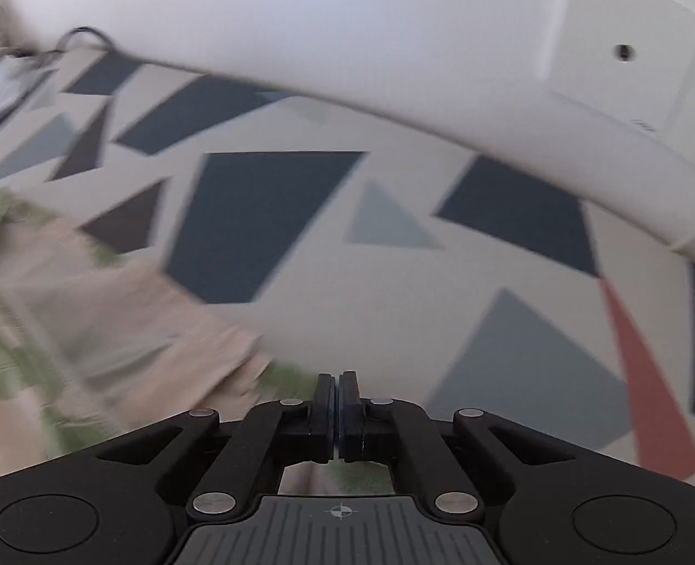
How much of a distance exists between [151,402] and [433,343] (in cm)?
13.2

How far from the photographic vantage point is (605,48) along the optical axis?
0.181m

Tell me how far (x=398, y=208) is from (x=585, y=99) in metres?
0.146

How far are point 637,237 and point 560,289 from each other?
93 mm

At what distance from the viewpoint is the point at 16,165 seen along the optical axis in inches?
11.48

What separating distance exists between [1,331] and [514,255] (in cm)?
31.4

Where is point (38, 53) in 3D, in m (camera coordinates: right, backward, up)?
(-0.525, -0.473, 0.393)

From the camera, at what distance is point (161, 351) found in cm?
18.9

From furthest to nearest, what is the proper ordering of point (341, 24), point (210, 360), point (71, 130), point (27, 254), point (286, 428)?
point (71, 130)
point (341, 24)
point (27, 254)
point (210, 360)
point (286, 428)

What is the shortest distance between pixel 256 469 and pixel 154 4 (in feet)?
1.492

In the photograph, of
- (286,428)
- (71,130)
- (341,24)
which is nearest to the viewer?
(286,428)

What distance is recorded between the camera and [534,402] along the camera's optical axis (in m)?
0.177

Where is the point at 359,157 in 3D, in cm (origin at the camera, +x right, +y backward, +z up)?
(0.8, -27.2, 8.4)

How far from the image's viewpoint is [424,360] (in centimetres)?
19.0

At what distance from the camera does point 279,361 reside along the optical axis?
0.190 metres

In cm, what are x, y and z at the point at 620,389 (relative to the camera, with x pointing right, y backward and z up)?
(14.5, -17.8, -5.6)

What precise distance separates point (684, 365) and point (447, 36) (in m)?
0.258

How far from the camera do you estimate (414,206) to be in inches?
9.70

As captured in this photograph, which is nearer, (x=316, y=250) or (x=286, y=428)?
(x=286, y=428)

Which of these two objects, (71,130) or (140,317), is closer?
(140,317)

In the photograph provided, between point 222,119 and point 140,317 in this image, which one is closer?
point 140,317

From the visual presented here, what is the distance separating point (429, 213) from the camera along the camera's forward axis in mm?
243

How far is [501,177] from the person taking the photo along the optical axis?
264 mm
